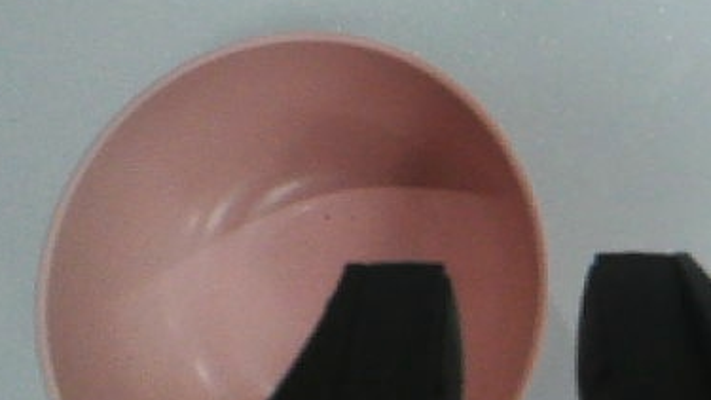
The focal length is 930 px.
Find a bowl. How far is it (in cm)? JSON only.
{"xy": [281, 162], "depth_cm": 29.5}
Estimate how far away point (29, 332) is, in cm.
30.1
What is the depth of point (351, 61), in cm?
26.3
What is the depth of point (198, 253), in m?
0.290
